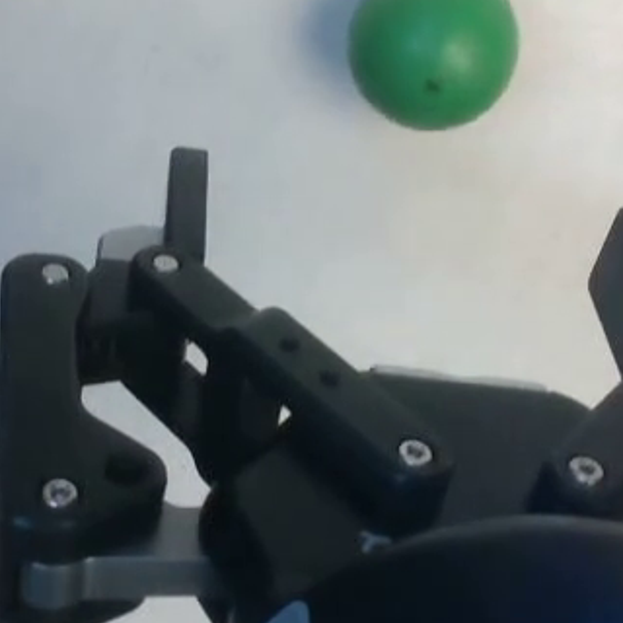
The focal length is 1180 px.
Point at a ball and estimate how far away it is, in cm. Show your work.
Position in the image: (431, 41)
Edge pixels: (349, 42), (518, 42)
Size in pixels = 518 - 349 = 169 px
True size: about 4.3 cm
Depth = focal length * true size / size in pixels = 1180 * 4.3 / 169 = 30.0 cm
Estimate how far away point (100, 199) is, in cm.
36.5
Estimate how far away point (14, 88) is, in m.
0.343
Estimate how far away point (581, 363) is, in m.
0.401
